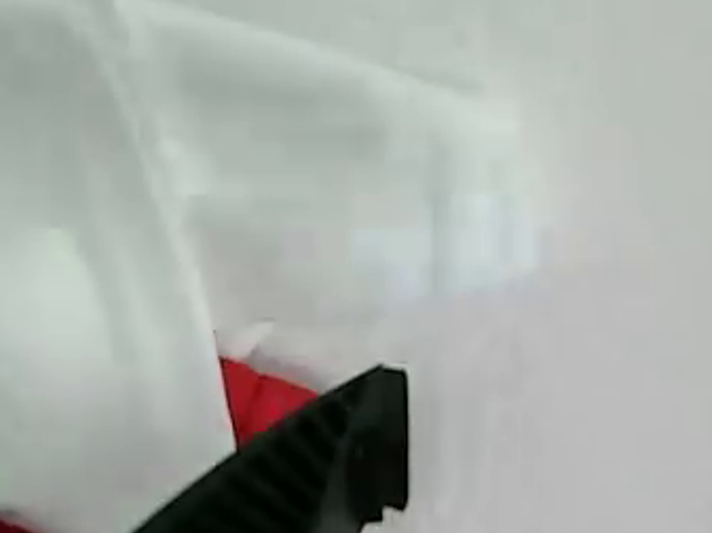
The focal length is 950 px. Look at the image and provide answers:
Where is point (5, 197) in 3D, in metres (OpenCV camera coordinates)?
(-0.068, -0.013, 0.194)

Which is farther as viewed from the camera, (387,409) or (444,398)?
(444,398)

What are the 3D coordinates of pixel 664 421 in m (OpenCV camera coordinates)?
(0.065, 0.033, 0.197)

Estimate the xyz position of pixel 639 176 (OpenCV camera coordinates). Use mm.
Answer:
(55, -18, 182)

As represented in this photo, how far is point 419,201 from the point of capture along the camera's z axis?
7.10 inches

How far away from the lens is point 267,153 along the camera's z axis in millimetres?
184

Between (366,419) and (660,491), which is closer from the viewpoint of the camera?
(366,419)

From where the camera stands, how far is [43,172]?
7.54 inches

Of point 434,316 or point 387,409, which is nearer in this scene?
point 387,409

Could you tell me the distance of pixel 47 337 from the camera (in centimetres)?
20.2

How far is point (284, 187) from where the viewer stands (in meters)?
0.186

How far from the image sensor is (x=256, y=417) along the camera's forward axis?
0.200 meters

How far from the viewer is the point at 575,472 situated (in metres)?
0.203

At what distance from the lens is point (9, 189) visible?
0.636 ft

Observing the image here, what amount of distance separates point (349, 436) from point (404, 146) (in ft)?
0.249

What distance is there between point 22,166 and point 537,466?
121mm

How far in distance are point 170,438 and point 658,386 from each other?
10.2 centimetres

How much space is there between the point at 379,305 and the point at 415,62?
50 mm

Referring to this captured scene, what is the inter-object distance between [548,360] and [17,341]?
10.9 centimetres

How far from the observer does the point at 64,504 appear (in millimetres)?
214
